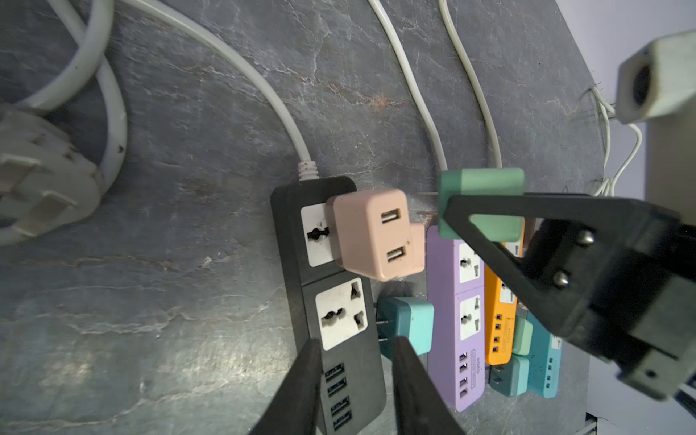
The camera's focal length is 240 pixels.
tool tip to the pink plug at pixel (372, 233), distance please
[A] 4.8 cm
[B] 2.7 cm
[A]
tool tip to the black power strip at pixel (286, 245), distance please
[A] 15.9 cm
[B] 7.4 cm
[B]
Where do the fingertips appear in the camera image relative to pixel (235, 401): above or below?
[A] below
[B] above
[B]
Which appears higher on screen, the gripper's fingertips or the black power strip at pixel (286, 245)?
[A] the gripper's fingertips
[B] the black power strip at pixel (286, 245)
[B]
